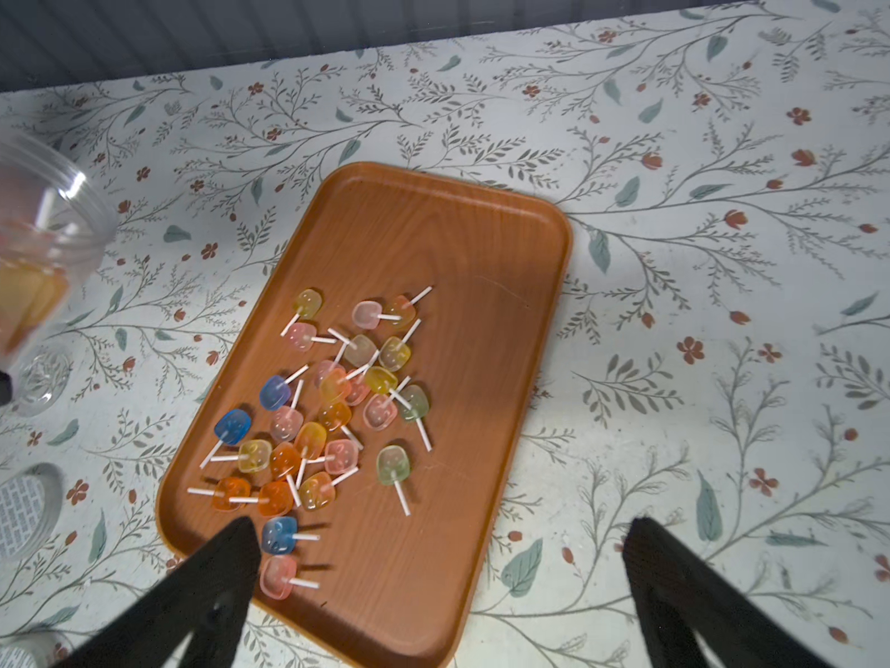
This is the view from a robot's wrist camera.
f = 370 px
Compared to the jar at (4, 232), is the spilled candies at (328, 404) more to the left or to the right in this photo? right
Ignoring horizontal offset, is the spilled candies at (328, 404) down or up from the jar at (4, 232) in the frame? down
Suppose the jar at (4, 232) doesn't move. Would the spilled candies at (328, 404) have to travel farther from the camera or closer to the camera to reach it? closer
